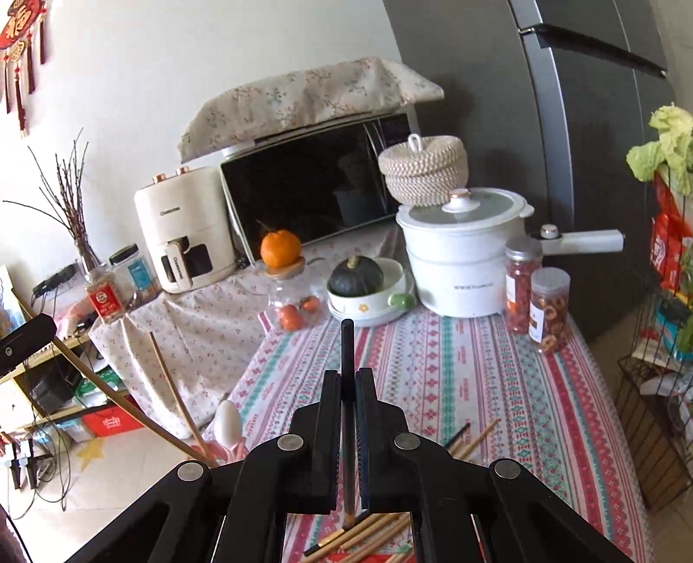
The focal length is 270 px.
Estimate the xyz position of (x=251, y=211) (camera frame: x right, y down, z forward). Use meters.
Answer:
(-0.216, -0.177, 0.680)

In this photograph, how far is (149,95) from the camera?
2.411 ft

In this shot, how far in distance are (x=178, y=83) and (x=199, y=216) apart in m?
0.51

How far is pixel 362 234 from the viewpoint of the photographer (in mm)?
812

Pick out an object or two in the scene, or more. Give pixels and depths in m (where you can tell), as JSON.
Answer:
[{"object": "dark chopstick", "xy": [347, 345]}, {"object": "green squash", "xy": [357, 277], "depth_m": 0.586}, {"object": "white spoon", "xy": [228, 422]}]

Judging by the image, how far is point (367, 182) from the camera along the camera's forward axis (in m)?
0.74

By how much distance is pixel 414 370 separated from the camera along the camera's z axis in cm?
47.6

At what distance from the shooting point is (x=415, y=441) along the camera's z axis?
7.9cm

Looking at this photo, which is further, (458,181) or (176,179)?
(176,179)

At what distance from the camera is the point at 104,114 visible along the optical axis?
702 millimetres

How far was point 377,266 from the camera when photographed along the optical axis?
0.61 metres

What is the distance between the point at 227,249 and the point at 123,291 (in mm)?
328

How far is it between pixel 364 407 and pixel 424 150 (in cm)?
57.7

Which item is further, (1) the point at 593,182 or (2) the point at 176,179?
(2) the point at 176,179

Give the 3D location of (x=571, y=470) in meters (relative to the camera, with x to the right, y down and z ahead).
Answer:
(0.246, 0.198, 0.248)

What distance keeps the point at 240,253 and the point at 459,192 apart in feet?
1.90

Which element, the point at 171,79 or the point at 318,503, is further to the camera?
the point at 171,79

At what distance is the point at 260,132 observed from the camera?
1.948 ft
